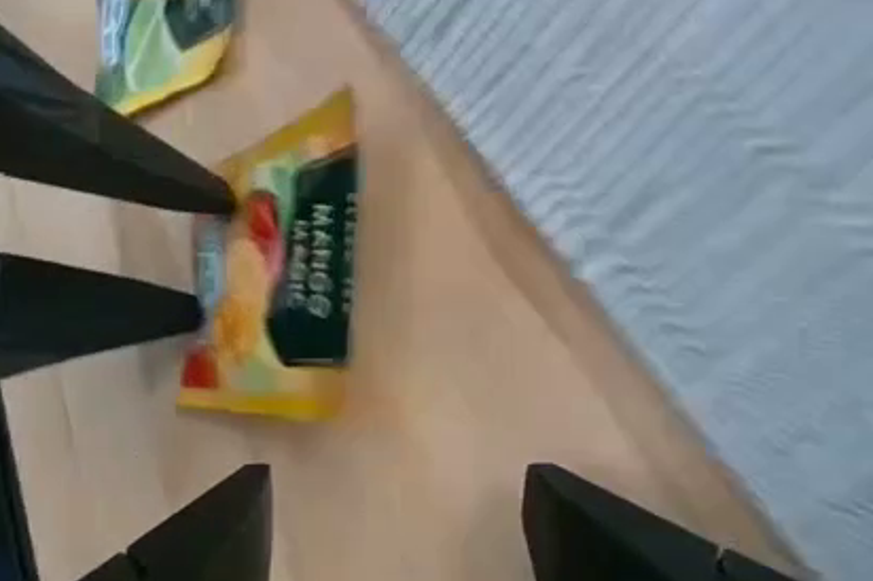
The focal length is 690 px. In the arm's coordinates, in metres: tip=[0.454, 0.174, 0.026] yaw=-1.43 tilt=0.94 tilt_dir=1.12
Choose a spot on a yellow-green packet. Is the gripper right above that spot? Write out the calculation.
Yellow-green packet: at (270, 357)
Where the gripper would land: (502, 484)
Offset right in the image ≈ -0.058 m
Offset up in the image ≈ 0.027 m
Image right, in the arm's axes = (cos(yaw), sin(yaw)) = (cos(-1.43), sin(-1.43)) = (0.140, -0.990)
Image up, in the arm's axes = (-sin(yaw), cos(yaw)) = (0.990, 0.140)
Move = offset right × image right + offset up × image up = -0.058 × (0.140, -0.990) + 0.027 × (0.990, 0.140) = (0.019, 0.061) m
Goal = tip + move = (0.454, 0.174) + (0.019, 0.061) = (0.473, 0.235) m
Distance to move = √(0.019² + 0.061²) = 0.064 m
Lined up (within 0.02 m)? 0.064 ≥ 0.02, so no
